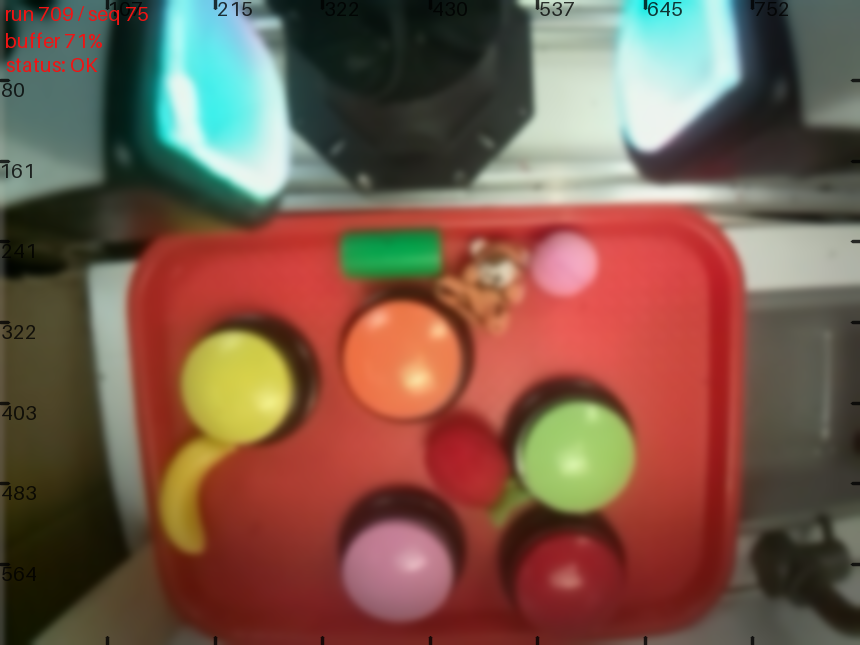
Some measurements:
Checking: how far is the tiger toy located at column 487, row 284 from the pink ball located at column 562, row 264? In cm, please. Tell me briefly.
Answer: It comes to 4.6 cm.
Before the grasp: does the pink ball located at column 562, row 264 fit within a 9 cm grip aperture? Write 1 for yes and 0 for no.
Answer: 1
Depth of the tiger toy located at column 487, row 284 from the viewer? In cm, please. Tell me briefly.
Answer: It's roughly 27.2 cm from the lens.
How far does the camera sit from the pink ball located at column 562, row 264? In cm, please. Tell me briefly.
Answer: 26.4 cm or so.
